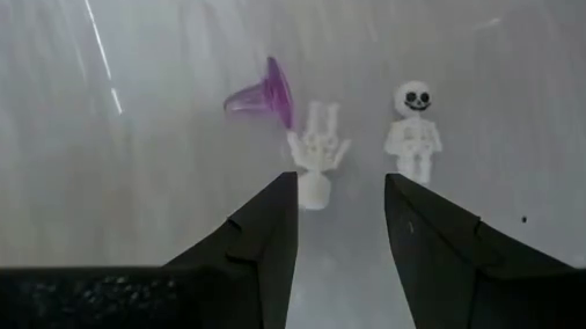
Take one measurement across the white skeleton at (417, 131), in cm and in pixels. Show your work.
True size ~ 1.8 cm
Edge pixels: (391, 127), (438, 135)
Size in the image = sqrt((438 - 391)**2 + (135 - 127)**2) = 48 px
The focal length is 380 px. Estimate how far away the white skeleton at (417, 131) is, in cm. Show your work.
Depth = focal length * true size / size in the image = 380 * 1.8 / 48 = 14.2 cm
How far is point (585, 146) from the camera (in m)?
0.16
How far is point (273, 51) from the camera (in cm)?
13.0
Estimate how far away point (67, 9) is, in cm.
11.8
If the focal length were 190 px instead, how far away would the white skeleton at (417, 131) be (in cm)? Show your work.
Depth = focal length * true size / size in the image = 190 * 1.8 / 48 = 7.1 cm
